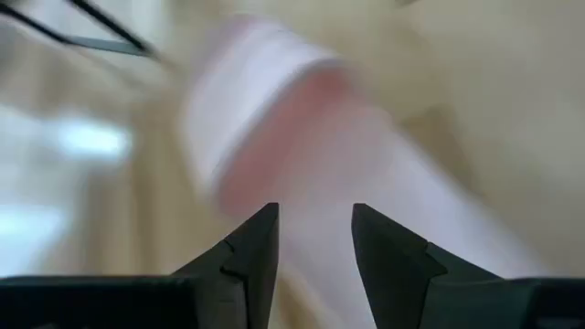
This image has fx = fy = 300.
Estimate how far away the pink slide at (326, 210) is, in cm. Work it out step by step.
Real span ≈ 10.4 cm
Edges: (280, 257), (402, 135)
Span in the image = √((402 - 280)² + (257 - 135)²) = 173 px
Depth = focal length × real span / span in the image = 300 × 10.4 / 173 = 18.0 cm
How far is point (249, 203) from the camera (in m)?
0.202
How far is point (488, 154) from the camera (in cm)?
15.2
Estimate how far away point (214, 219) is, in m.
0.211
